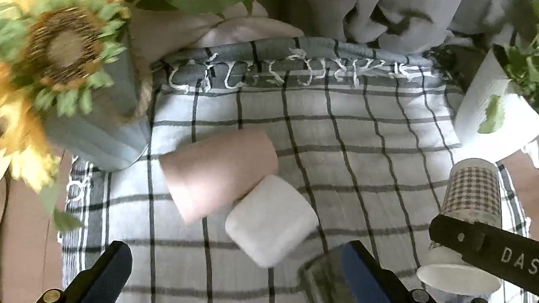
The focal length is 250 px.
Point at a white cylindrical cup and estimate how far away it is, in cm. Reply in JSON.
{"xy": [271, 218], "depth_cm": 20.4}
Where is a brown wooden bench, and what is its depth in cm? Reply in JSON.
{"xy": [32, 220], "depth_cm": 28.5}
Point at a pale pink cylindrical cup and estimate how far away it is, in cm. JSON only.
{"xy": [220, 172], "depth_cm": 22.5}
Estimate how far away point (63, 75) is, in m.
0.103
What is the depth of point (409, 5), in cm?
21.4
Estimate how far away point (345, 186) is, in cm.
27.3
